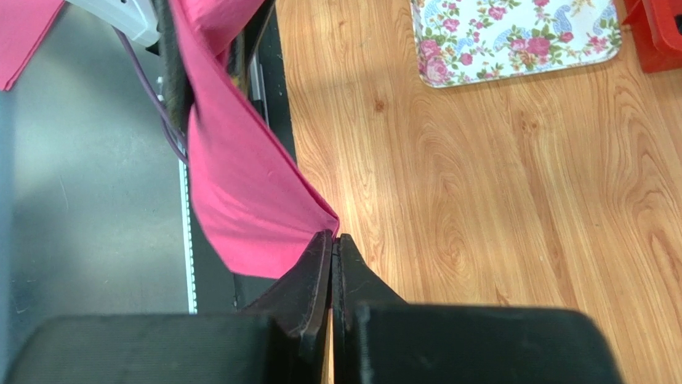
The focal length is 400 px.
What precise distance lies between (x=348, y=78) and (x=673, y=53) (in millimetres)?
326

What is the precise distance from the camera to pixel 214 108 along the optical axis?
0.406ft

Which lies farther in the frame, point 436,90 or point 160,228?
point 160,228

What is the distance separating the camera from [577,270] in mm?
410

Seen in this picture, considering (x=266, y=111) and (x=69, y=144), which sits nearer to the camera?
(x=266, y=111)

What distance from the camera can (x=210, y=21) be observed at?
4.38 inches

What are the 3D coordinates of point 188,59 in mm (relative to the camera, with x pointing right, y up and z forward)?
(-44, 38, 114)

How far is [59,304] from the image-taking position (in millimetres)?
545

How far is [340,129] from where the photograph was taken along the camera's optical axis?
1.647ft

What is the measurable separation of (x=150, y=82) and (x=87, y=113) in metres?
0.121

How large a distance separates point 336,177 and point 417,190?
0.099 metres

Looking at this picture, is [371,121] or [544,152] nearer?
[544,152]

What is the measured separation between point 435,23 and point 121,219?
49.6 cm

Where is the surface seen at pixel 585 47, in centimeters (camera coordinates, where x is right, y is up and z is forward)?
(27.3, 16.2, 44.8)

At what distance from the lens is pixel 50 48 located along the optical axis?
0.647 m

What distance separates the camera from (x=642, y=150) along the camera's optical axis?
0.417 m

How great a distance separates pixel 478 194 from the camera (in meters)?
0.447

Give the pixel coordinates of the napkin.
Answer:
[238, 190]
